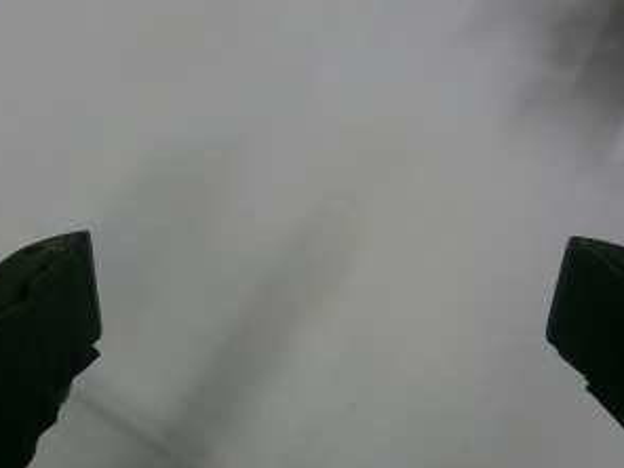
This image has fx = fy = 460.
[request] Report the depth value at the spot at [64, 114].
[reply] 27.0 centimetres.
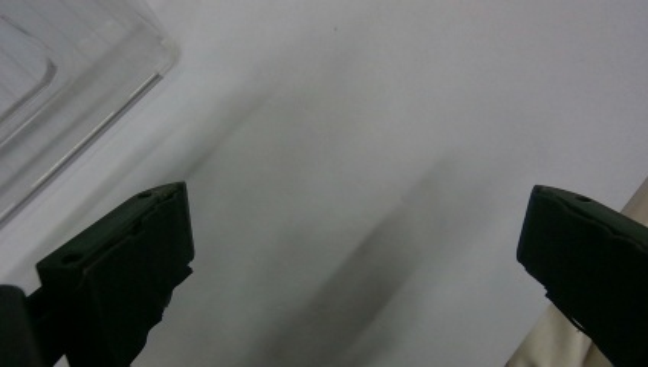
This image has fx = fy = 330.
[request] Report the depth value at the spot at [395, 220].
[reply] 14.2 centimetres.
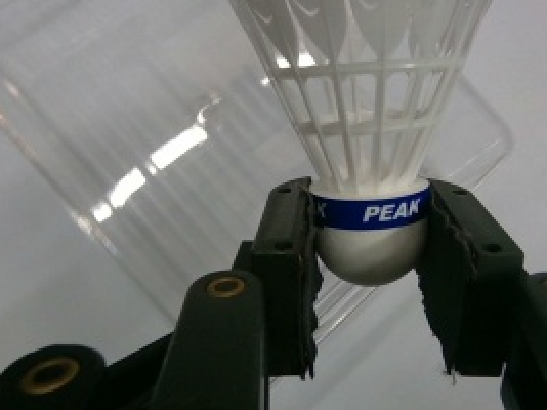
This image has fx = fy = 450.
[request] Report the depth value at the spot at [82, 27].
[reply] 26.8 centimetres.
